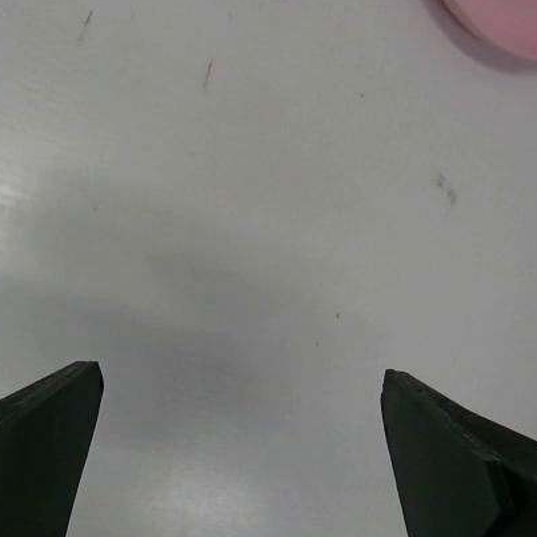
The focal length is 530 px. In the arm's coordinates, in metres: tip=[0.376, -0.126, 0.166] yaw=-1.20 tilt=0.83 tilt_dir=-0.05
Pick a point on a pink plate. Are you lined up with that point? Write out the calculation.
Pink plate: at (535, 27)
Where the gripper would land if lowered straight down: (134, 313)
Error right in the picture ≈ 0.274 m
Error up in the picture ≈ 0.188 m
Picture right, in the arm's axes = (cos(yaw), sin(yaw)) = (cos(-1.20), sin(-1.20)) = (0.362, -0.932)
Picture up, in the arm's axes = (-sin(yaw), cos(yaw)) = (0.932, 0.362)
Move = error right × picture right + error up × picture up = 0.274 × (0.362, -0.932) + 0.188 × (0.932, 0.362) = (0.274, -0.187) m
New position = tip + move = (0.376, -0.126) + (0.274, -0.187) = (0.650, -0.313) m
Length of the move = √(0.274² + (-0.187)²) = 0.332 m
Lined up (within 0.02 m)? 0.332 ≥ 0.02, so no
